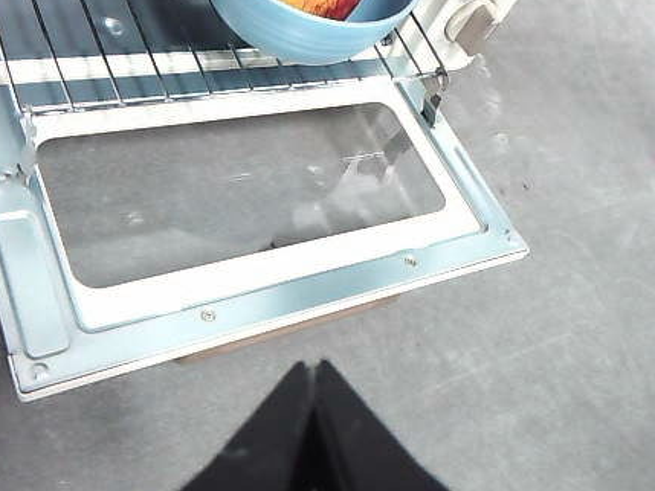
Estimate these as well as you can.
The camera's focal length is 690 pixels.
**In terms of distance to the camera, which is greater: the point at <613, 397> or the bowl located at <310, 32>?**
The point at <613, 397>

**In terms of distance to the camera, which is greater: the point at <354, 46> or the point at <280, 243>?**
The point at <280, 243>

**In terms of distance to the camera, which is greater: the point at <489, 346> or the point at <212, 404>?**
The point at <489, 346>

**Work out how far the point at <101, 148> is from the camera's viewpoint. Answer in centimeters.**
40.0 cm

**If I drew a straight line from the point at <212, 404> to the point at <477, 194>, how long would it be? Answer in centimeters.**
22.1 cm

**How far is the bowl located at <310, 32> to the point at <280, 243>? Answer in centimeters.**
13.6 cm

